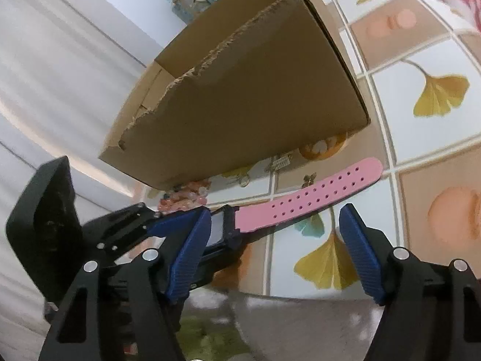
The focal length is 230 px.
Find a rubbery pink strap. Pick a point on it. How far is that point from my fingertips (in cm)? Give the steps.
Where the fingertips would meet: pixel (274, 216), depth ≈ 12.9 cm
Rubbery pink strap: pixel (327, 191), depth ≈ 15.1 cm
Ahead = object depth - fingertip depth = 15.1 - 12.9 = 2.2 cm
Right of the fingertips ≈ 3.7 cm
Down from the fingertips ≈ -1.0 cm
Straight-line distance = √(ahead² + right² + down²) = √(2.2² + 3.7² + (-1.0)²) = 4.4 cm
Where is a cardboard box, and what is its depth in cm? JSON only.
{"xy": [256, 81], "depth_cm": 13.1}
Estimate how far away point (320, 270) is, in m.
0.128
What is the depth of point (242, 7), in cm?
29.5
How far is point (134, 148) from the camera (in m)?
0.199
